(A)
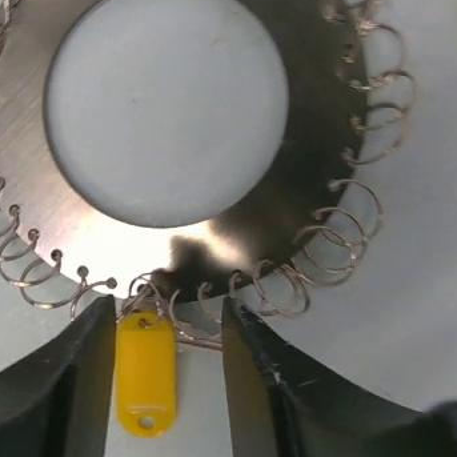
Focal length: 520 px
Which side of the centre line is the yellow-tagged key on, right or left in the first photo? left
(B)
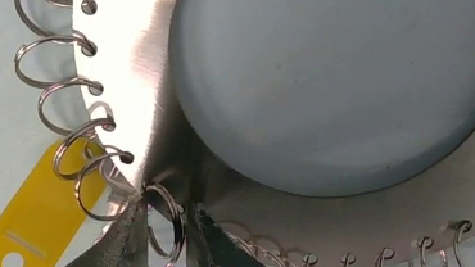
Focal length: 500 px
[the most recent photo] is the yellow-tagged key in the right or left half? left
